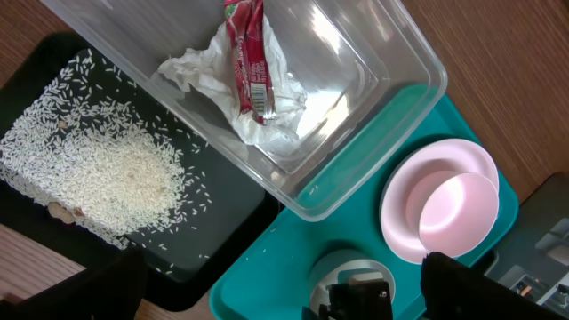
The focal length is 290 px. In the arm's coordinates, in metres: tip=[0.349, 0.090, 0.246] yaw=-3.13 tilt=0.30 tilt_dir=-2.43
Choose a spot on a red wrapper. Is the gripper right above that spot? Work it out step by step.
Red wrapper: at (253, 97)
Going straight down, the gripper lands at: (236, 140)
Offset right in the picture ≈ 0.017 m
Offset up in the picture ≈ 0.044 m
Picture right, in the arm's axes = (cos(yaw), sin(yaw)) = (cos(-3.13), sin(-3.13)) = (-1.000, -0.012)
Picture up, in the arm's axes = (-sin(yaw), cos(yaw)) = (0.012, -1.000)
Move = offset right × picture right + offset up × picture up = 0.017 × (-1.000, -0.012) + 0.044 × (0.012, -1.000) = (-0.016, -0.044) m
New position = tip + move = (0.349, 0.090) + (-0.016, -0.044) = (0.333, 0.046) m
Distance to move = √((-0.016)² + (-0.044)²) = 0.047 m
Lined up (within 0.02 m)? 0.047 ≥ 0.02, so no
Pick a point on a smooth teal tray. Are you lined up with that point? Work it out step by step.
Smooth teal tray: at (261, 290)
Going straight down, the gripper lands at: (236, 140)
Offset right in the picture ≈ 0.029 m
Offset up in the picture ≈ -0.216 m
Picture right, in the arm's axes = (cos(yaw), sin(yaw)) = (cos(-3.13), sin(-3.13)) = (-1.000, -0.012)
Picture up, in the arm's axes = (-sin(yaw), cos(yaw)) = (0.012, -1.000)
Move = offset right × picture right + offset up × picture up = 0.029 × (-1.000, -0.012) + (-0.216) × (0.012, -1.000) = (-0.032, 0.216) m
New position = tip + move = (0.349, 0.090) + (-0.032, 0.216) = (0.317, 0.306) m
Distance to move = √((-0.032)² + 0.216²) = 0.218 m
Lined up (within 0.02 m)? 0.218 ≥ 0.02, so no
